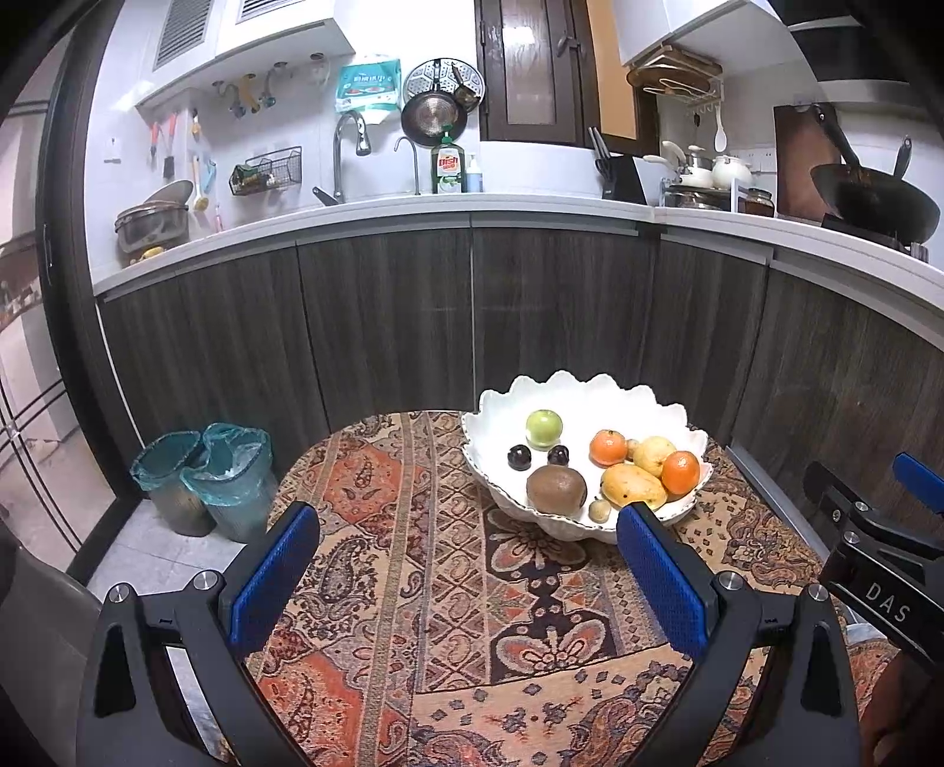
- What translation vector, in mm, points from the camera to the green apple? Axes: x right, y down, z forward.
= (92, 34, 436)
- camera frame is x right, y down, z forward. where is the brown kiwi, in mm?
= (83, 84, 328)
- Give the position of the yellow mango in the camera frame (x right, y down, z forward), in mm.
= (168, 86, 338)
